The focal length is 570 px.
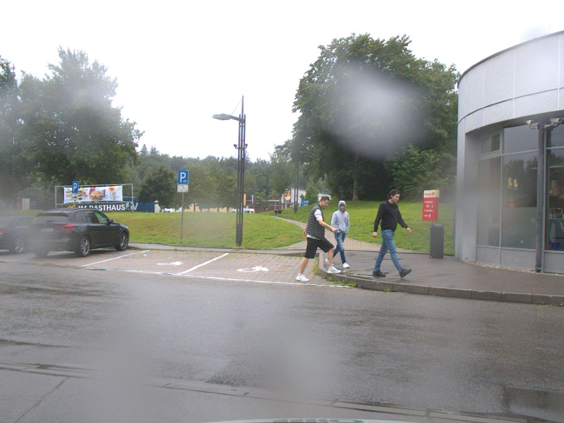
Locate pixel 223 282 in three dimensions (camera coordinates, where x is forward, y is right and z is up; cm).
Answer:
(1273, -131, -151)

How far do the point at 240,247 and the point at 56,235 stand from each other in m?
6.94

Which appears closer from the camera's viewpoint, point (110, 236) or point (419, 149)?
point (110, 236)

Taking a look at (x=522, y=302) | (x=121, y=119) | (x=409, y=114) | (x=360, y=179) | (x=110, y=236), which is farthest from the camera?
(x=121, y=119)

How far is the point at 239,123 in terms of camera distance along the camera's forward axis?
2316 cm

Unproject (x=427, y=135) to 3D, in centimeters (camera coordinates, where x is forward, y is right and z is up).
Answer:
(4306, 1101, 548)

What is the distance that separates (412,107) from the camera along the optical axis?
40.7 m

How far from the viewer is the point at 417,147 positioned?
4533 cm

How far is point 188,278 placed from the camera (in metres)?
13.5

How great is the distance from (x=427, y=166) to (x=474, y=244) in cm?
2423

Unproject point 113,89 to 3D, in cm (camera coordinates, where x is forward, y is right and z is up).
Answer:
(5377, -1585, 1094)

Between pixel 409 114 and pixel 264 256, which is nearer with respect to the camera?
pixel 264 256

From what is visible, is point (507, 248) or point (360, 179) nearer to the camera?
point (507, 248)

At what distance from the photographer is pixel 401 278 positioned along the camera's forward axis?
12.0 meters

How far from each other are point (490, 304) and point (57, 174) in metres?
57.8

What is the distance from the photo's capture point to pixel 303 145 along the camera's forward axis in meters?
44.6

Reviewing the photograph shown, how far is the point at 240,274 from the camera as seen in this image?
47.5ft

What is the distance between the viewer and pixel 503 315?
344 inches

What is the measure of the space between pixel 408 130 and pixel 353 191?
6.42m

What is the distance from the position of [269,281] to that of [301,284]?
0.86 m

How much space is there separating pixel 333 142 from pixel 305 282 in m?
35.7

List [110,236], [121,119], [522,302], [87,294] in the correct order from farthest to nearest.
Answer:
[121,119], [110,236], [87,294], [522,302]

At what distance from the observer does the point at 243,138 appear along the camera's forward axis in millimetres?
23177
